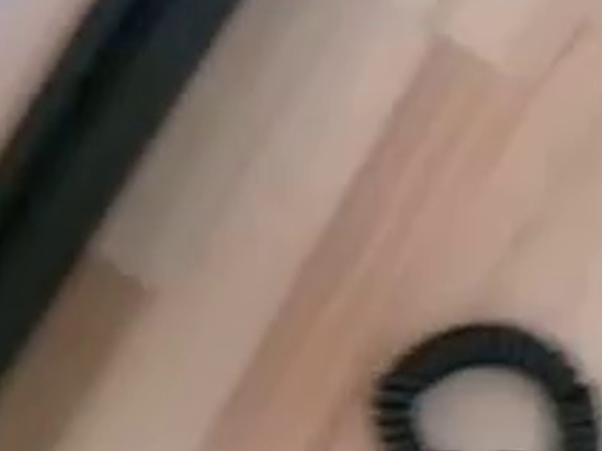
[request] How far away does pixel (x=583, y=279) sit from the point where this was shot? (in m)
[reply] 0.185m
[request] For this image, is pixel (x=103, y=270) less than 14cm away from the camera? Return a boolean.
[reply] false
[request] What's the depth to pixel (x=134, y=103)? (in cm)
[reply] 17.9cm
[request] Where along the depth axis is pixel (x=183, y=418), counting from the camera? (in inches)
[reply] 7.2in
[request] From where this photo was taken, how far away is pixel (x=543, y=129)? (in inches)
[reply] 7.3in
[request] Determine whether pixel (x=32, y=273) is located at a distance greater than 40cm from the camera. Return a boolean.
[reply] false
